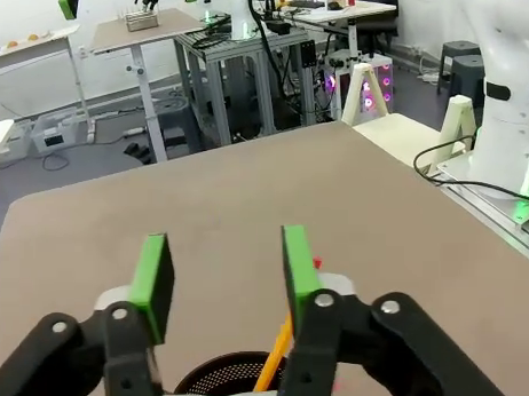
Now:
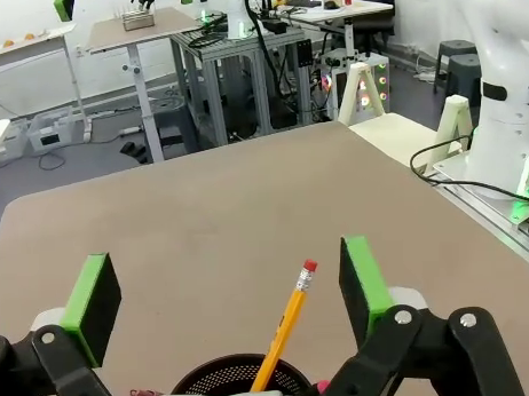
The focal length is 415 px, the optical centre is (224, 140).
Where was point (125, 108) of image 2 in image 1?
[129, 109]
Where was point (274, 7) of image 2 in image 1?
[277, 8]
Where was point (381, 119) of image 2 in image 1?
[385, 120]
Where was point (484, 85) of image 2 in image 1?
[488, 84]
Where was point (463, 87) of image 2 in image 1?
[466, 88]
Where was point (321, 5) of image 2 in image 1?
[324, 5]
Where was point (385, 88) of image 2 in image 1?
[388, 89]
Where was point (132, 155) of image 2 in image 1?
[135, 156]
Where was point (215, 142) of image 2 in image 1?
[219, 143]
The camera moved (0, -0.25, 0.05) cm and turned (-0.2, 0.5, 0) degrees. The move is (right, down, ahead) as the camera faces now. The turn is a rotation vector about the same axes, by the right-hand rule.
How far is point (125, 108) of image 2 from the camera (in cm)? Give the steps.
Same point in image 1: (129, 109)
Lens distortion: small
With the camera's turn undone = (129, 109) rotated by (0.2, -0.5, 0) degrees = (125, 107)
Shift in y = 107 - 108 = -1 px, too small to triangulate
Depth ~ 381.8 cm
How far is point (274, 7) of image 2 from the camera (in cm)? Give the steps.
Same point in image 1: (277, 8)
Lens distortion: too large to triangulate
Depth ~ 255.0 cm
